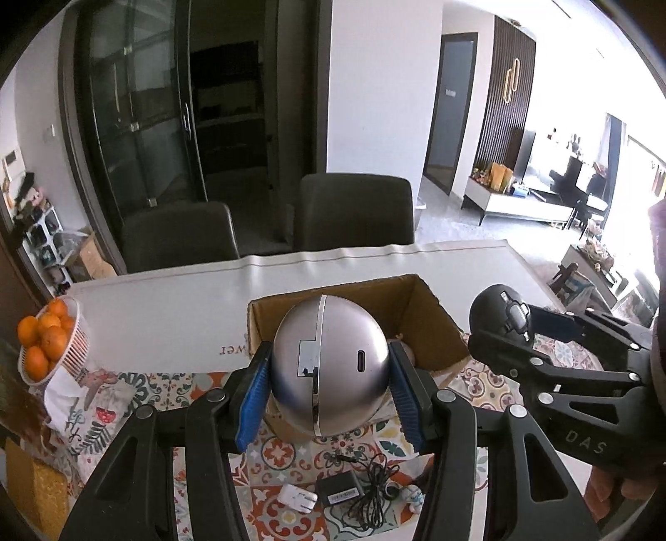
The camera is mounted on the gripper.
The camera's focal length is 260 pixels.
I'm trying to tell which is farther from the camera, pixel (375, 204) or pixel (441, 189). Use a full sentence. -> Of the two, pixel (375, 204) and pixel (441, 189), the farther is pixel (441, 189).
Say how much deeper pixel (275, 144) sits than pixel (191, 146). Use a full sentence. -> Along the optical axis, pixel (275, 144) is offset behind pixel (191, 146) by 0.25 meters.
Depth of pixel (259, 207) from the viewer? Use a full sentence. -> The image puts pixel (259, 207) at a depth of 2.26 meters.
What's the length of the vector from pixel (191, 146) to pixel (441, 189)? Use a full sentence. -> The straight-line distance between pixel (191, 146) and pixel (441, 189) is 2.87 meters.
Who's closer to the camera, pixel (155, 101) or pixel (495, 103)? Use a full sentence. -> Checking pixel (155, 101) against pixel (495, 103), the one with less depth is pixel (155, 101).
